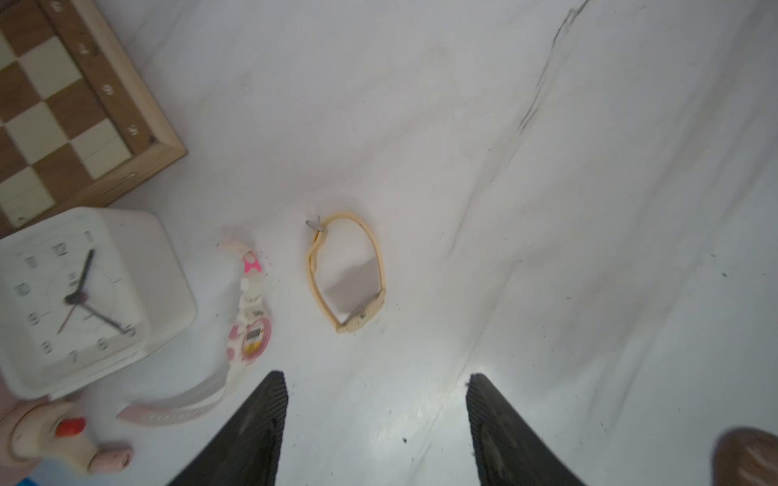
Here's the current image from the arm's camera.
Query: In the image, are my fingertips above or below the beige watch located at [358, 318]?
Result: In the image, the fingertips are below the beige watch located at [358, 318].
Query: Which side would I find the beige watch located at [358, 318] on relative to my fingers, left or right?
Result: To grasp the beige watch located at [358, 318], the jaws have to slide left.
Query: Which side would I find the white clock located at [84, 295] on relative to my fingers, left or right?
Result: To grasp the white clock located at [84, 295], the jaws have to slide left.
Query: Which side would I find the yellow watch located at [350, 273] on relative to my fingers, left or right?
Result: To grasp the yellow watch located at [350, 273], the jaws have to slide left.
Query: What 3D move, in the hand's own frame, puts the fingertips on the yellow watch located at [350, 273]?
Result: In gripper coordinates, the offset from the fingertips to the yellow watch located at [350, 273] is 2.5 cm to the left, 2.3 cm down and 10.3 cm forward.
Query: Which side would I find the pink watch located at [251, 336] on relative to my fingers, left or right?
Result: To grasp the pink watch located at [251, 336], the jaws have to slide left.
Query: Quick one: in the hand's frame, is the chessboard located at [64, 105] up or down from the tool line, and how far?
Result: The TCP, moving up or down in the gripper's own frame to center on the chessboard located at [64, 105], needs to go 8.1 cm up.
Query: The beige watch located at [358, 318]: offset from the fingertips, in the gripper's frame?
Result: Using the gripper's own axes, the move from the fingertips to the beige watch located at [358, 318] is 1.9 cm to the left, 4.6 cm down and 8.4 cm forward.
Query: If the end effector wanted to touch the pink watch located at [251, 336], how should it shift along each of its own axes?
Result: Measured from the fingertips in the tool frame, the pink watch located at [251, 336] lies 8.7 cm to the left, 4.6 cm down and 6.9 cm forward.
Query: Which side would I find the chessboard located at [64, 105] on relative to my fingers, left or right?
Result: To grasp the chessboard located at [64, 105], the jaws have to slide left.
